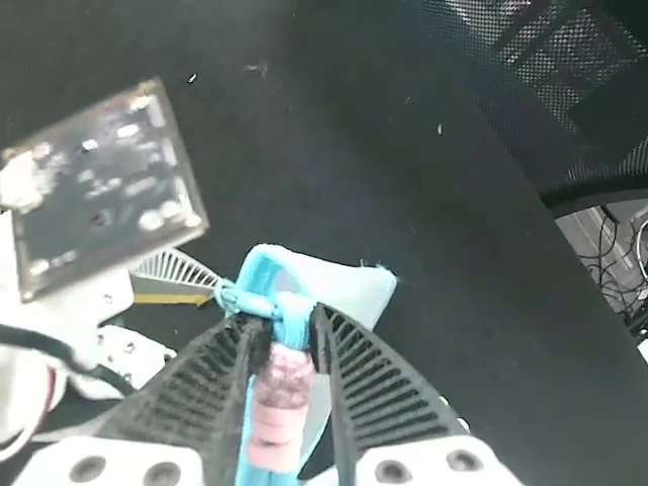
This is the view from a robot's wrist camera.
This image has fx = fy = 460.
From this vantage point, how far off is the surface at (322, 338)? Looks like 11.6 centimetres.
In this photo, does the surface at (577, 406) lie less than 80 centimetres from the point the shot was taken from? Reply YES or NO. YES
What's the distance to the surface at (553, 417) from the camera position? That's 38.2 centimetres.
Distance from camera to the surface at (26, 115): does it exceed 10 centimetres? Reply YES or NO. YES
